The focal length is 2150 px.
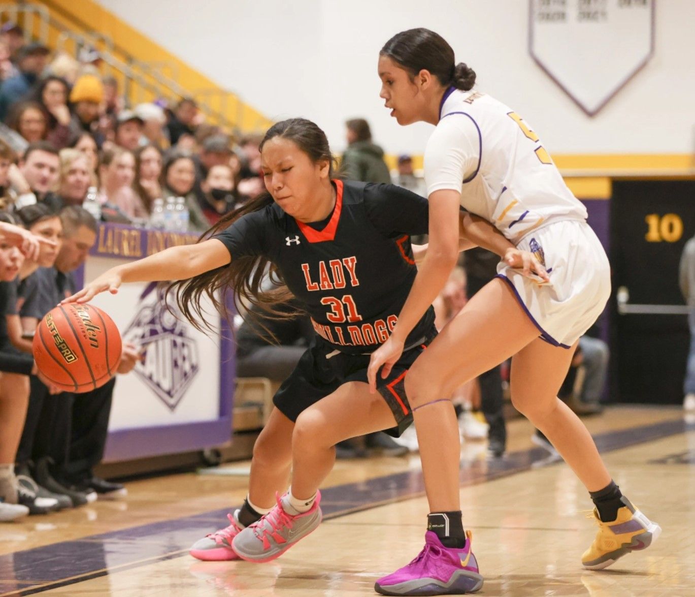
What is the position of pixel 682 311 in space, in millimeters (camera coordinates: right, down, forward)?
(3897, 148, 25086)

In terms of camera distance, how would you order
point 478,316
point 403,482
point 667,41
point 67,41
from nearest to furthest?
1. point 478,316
2. point 403,482
3. point 667,41
4. point 67,41

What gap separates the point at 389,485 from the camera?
11828 mm

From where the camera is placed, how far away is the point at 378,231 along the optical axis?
711 centimetres

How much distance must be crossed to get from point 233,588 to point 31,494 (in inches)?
133

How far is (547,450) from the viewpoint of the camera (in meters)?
15.0

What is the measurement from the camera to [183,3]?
3235 centimetres

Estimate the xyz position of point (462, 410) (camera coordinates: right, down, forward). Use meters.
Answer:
(0.93, 0.91, 17.53)

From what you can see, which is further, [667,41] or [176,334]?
[667,41]

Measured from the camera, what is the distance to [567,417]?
7189 millimetres

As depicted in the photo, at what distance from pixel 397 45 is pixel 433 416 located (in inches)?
46.1

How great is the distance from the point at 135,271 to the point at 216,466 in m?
7.26

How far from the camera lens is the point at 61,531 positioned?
9.11 metres

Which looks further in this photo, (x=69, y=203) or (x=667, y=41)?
(x=667, y=41)

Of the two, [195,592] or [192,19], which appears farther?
[192,19]

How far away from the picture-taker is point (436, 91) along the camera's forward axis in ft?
22.4

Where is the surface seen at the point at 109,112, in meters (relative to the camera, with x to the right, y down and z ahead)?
(-2.57, -2.02, 23.30)

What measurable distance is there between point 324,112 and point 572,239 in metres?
19.6

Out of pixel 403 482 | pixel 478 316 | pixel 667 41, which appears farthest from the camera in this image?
pixel 667 41

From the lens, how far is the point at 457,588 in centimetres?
646

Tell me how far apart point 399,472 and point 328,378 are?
5746mm

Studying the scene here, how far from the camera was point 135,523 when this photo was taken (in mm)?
9555

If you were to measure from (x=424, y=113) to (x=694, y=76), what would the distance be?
17935 millimetres
